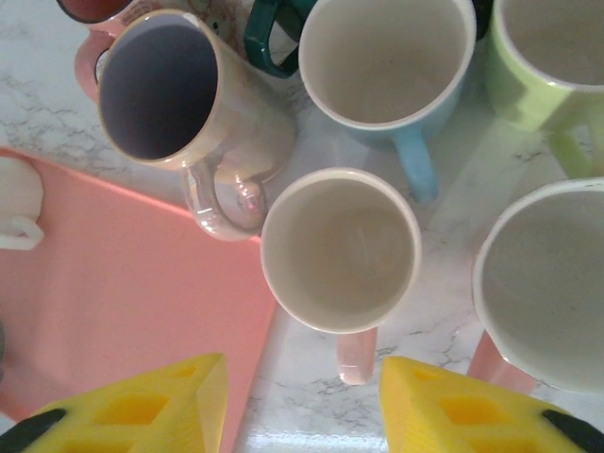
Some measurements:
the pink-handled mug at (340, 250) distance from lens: 0.28 m
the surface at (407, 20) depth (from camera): 0.20 m
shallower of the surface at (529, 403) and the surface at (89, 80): the surface at (529, 403)
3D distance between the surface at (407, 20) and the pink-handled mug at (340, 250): 0.15 m
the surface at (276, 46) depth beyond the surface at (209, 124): 0.11 m
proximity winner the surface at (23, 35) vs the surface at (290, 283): the surface at (290, 283)
